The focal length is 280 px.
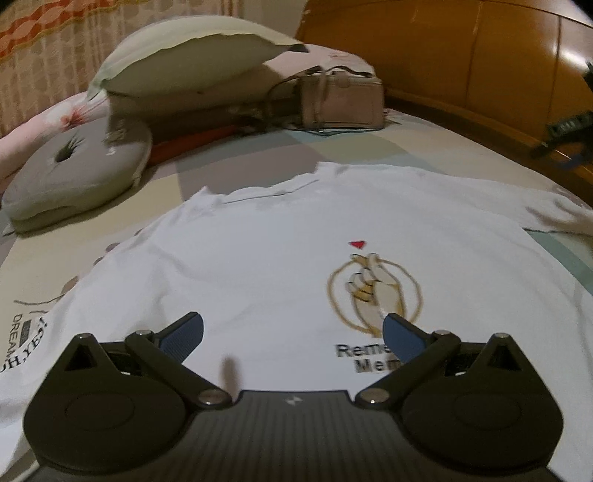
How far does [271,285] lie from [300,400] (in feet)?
0.54

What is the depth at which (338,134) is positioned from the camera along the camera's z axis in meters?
0.55

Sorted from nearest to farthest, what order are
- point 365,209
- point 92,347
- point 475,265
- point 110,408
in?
1. point 110,408
2. point 92,347
3. point 475,265
4. point 365,209

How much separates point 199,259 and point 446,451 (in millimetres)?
247

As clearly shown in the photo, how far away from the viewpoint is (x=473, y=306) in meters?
0.19

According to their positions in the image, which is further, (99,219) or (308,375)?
(99,219)

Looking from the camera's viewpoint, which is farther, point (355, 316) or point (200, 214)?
point (200, 214)

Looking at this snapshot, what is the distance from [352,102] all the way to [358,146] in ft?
0.53

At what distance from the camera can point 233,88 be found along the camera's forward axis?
0.57 meters

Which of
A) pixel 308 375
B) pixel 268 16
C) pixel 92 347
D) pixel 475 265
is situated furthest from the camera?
pixel 268 16

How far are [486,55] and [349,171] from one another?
23.86 inches

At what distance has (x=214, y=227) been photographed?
28.9cm

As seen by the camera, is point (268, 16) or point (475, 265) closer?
point (475, 265)

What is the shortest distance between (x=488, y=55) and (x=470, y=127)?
23.4cm

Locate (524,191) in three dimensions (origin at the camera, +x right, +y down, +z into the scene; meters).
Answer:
(0.400, -0.101, 0.347)

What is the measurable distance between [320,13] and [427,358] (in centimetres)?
160.2

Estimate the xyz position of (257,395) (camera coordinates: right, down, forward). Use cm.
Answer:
(-0.9, 3.6, 6.1)

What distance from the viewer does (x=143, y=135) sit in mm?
438

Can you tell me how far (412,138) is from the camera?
0.55 meters

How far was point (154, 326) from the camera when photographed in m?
0.19

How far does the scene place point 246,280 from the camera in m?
0.23

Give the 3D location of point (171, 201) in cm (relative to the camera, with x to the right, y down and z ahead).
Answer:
(-16.7, -6.6, 34.9)

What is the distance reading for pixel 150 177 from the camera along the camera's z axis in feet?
1.39
